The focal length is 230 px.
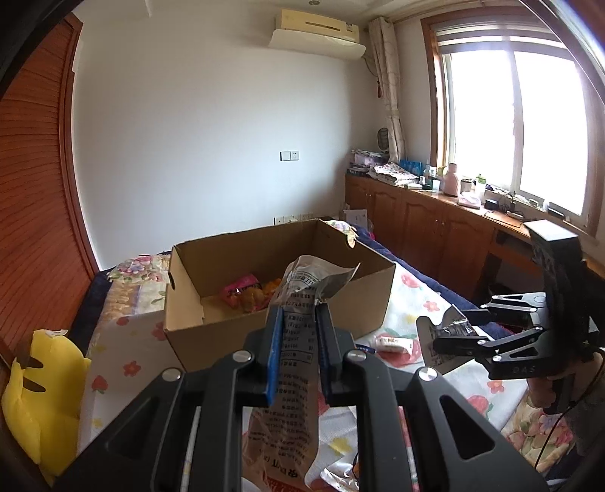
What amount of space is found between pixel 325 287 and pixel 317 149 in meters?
2.097

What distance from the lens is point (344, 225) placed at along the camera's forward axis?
1.420m

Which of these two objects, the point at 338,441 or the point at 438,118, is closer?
the point at 338,441

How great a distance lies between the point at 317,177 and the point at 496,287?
69.73 inches

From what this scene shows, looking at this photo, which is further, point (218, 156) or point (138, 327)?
point (218, 156)

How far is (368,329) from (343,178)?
2071mm

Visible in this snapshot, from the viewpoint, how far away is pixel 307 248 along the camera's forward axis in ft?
1.651

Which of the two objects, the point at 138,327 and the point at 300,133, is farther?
the point at 300,133

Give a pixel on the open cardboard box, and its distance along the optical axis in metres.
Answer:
[235, 329], 0.224 metres

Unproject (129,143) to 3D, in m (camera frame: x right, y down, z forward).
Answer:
(-1.353, -0.848, 1.309)

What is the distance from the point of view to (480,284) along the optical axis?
1112 millimetres

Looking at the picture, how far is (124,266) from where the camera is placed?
94.4 cm

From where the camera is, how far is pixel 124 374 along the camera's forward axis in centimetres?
24.3

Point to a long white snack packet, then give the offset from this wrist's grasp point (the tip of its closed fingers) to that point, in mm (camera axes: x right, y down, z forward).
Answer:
(298, 363), offset (-1, 17, -31)

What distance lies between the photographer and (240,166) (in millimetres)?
1796

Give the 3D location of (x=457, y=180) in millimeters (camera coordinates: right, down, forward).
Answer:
(1096, -496, 1309)

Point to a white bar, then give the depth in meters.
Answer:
(393, 343), 0.308 meters

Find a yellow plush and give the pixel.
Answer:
(38, 394)

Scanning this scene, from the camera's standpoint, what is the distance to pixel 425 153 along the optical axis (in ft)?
5.449

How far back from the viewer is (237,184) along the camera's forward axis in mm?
1849

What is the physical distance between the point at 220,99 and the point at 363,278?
1.866 metres
